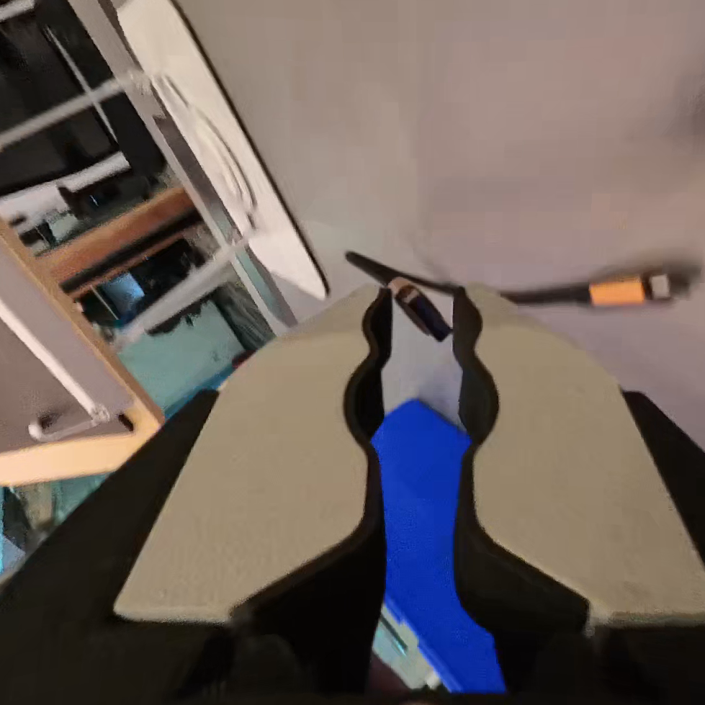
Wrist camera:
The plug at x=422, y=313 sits 16.8 centimeters from the camera.
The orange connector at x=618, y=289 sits 15.9 centimeters from the camera.
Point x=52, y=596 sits 7.0 centimeters from the camera.
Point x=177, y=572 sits 7.1 centimeters from the camera.
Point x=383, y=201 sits 27.1 centimeters from the camera.
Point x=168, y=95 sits 45.6 centimeters from the camera.
